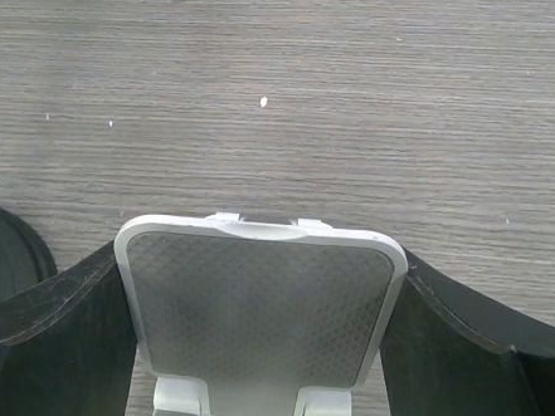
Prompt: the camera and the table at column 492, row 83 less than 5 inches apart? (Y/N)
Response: N

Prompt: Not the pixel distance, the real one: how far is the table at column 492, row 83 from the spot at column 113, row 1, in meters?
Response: The distance is about 0.213 meters.

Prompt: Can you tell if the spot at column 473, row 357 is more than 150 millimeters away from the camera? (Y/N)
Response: N

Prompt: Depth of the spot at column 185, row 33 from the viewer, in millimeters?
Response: 267 millimeters.

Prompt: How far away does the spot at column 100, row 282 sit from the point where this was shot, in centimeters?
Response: Roughly 10.9 centimeters.

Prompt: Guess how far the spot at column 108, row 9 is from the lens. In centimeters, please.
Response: The depth is 27.2 centimeters.

